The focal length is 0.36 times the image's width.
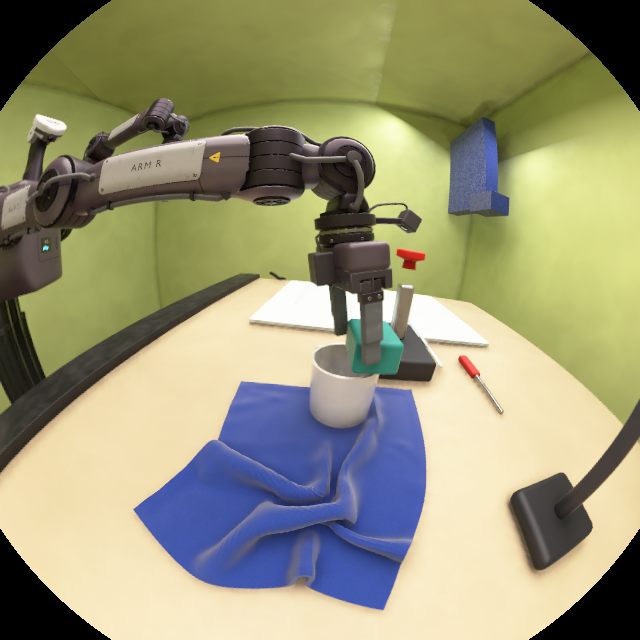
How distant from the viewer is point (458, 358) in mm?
522

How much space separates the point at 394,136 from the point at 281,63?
1200 mm

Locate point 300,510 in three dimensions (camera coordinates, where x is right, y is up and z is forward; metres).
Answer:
(-0.017, -0.169, 0.155)

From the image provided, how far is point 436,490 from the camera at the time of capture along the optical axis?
0.678 ft

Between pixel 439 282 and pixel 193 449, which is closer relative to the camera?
pixel 193 449

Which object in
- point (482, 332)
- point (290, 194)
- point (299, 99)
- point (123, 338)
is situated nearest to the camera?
point (290, 194)

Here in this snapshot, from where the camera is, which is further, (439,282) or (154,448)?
(439,282)

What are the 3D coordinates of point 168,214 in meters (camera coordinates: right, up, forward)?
(-1.711, 1.192, 2.016)

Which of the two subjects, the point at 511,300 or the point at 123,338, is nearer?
the point at 123,338

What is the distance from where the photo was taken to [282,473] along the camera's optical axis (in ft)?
0.76

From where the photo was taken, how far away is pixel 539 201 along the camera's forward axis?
838 mm

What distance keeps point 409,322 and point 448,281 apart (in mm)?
1662

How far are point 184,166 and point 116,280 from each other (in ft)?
8.02

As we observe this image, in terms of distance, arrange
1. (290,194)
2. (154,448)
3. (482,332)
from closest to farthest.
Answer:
(290,194) < (154,448) < (482,332)

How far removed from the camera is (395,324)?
0.50m

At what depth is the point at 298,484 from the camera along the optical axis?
21.9 centimetres

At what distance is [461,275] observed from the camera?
1.98m

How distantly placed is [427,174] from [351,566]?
7.950 feet

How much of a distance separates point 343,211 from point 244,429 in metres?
0.31

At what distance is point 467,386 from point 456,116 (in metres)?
2.44

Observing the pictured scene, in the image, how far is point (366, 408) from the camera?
31.1 cm

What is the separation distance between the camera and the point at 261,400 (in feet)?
1.17

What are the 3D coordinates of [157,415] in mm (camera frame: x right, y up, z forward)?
(-259, -152, 281)
